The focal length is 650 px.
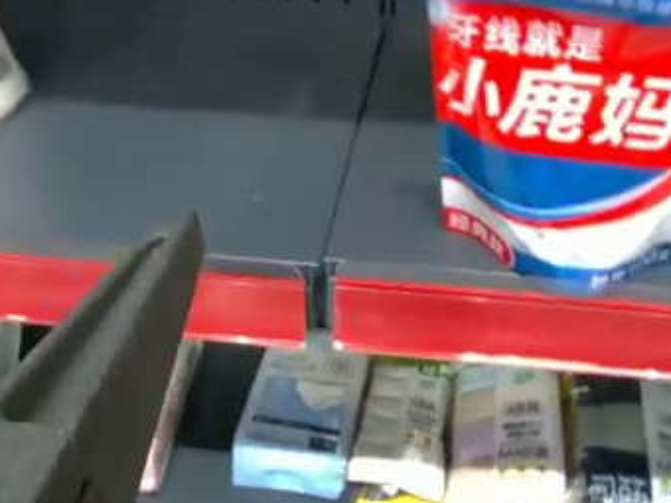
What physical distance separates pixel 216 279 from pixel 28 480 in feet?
0.876

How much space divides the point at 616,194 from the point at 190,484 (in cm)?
56.5

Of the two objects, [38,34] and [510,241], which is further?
[38,34]

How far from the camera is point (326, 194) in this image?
37.9cm

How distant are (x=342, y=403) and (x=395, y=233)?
0.385 metres

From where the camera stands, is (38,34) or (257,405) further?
(257,405)

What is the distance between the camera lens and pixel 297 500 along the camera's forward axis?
66.7cm

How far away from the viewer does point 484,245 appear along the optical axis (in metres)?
0.333

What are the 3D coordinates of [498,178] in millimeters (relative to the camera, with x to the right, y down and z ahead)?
(73, -33, 288)

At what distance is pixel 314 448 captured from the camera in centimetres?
66.0

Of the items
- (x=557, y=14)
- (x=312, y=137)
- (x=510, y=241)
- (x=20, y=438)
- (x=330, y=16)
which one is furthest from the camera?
(x=330, y=16)

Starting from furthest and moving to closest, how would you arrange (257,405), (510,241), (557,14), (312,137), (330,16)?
(257,405) → (330,16) → (312,137) → (510,241) → (557,14)

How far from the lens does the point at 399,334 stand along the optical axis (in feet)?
1.071

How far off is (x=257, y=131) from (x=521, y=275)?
203 millimetres

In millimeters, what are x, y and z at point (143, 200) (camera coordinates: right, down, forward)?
(-107, -29, 381)

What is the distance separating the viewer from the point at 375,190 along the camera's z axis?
0.377m

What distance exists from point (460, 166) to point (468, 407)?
0.433 meters

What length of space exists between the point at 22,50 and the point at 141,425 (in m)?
0.497

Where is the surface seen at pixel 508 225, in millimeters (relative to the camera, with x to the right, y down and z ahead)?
(82, -12, 303)

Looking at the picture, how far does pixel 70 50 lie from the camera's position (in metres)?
0.514

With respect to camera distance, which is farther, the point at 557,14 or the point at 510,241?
the point at 510,241

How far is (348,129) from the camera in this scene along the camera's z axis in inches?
16.92

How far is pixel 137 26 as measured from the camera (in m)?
0.537
